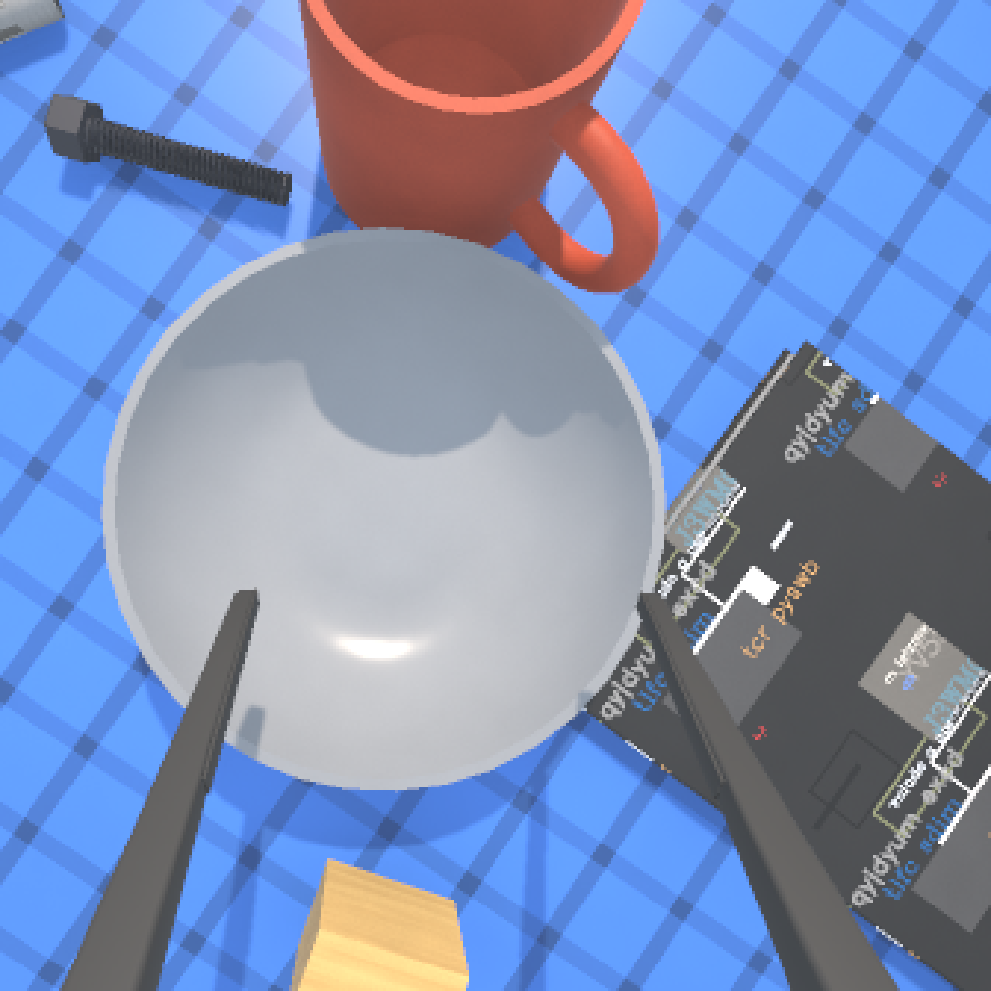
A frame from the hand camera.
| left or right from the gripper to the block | left |
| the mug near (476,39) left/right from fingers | right by 13 mm |
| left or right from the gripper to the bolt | left |
